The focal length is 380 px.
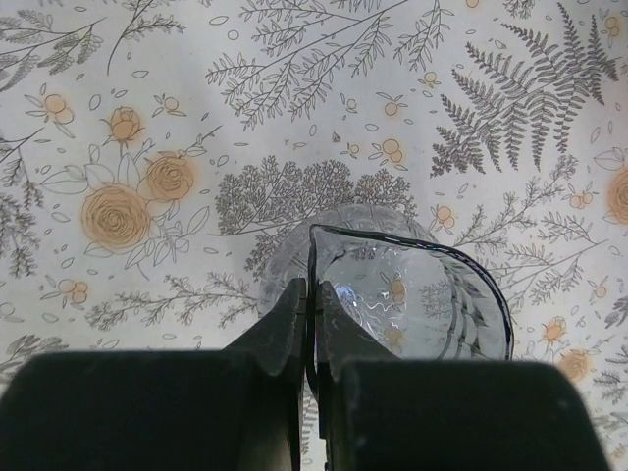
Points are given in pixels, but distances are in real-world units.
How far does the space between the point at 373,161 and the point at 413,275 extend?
0.08 meters

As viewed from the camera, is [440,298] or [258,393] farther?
[440,298]

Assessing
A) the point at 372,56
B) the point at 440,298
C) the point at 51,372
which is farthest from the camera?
the point at 440,298

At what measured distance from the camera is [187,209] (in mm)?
237

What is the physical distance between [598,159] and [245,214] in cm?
25.9

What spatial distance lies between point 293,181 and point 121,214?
0.11 m

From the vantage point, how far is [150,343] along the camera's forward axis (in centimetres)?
24.6

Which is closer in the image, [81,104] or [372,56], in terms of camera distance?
[81,104]

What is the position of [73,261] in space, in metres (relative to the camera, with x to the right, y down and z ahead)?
(-0.147, 0.014, 0.231)

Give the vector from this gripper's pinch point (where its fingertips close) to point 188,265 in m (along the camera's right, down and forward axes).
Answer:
(-0.078, -0.003, 0.093)

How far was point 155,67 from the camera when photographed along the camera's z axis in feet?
0.73

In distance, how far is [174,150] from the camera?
0.23 metres

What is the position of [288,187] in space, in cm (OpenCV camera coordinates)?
(-1.7, -3.3, 24.6)

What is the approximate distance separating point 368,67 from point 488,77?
3.32 inches

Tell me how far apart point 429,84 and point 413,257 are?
0.376ft

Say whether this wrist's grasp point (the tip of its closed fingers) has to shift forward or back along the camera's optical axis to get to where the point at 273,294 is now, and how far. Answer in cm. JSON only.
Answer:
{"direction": "forward", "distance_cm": 10.5}

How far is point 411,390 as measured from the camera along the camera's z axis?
32 millimetres

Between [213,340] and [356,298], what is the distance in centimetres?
9.9

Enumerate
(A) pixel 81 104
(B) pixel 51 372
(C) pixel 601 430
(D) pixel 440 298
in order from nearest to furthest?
(B) pixel 51 372, (A) pixel 81 104, (D) pixel 440 298, (C) pixel 601 430

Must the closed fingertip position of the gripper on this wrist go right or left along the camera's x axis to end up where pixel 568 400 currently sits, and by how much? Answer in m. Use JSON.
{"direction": "right", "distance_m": 0.023}

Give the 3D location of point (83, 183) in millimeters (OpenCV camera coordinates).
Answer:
(-138, -33, 226)

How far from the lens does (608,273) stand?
296mm

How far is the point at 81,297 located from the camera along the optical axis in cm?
23.5

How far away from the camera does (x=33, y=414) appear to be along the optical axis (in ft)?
0.10

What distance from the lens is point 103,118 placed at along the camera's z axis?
0.22m

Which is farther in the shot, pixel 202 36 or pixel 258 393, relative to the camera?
pixel 202 36

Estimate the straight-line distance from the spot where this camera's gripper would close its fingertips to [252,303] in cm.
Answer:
11.3
